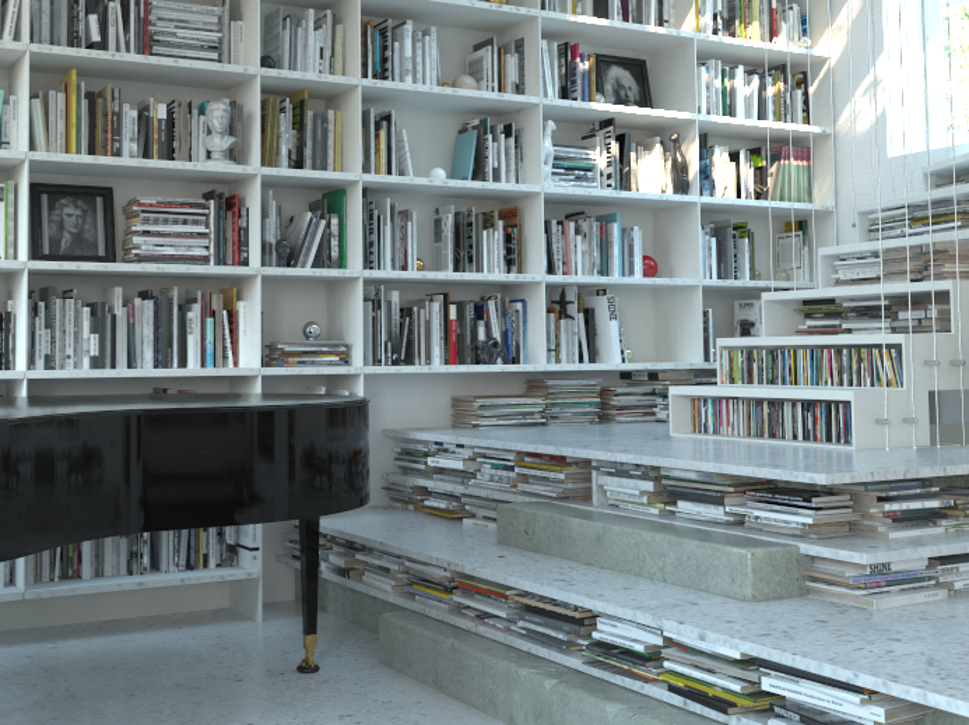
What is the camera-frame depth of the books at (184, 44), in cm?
464.4
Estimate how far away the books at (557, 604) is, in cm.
331.0
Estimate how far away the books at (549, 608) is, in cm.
330.3
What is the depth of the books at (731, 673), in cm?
276.4
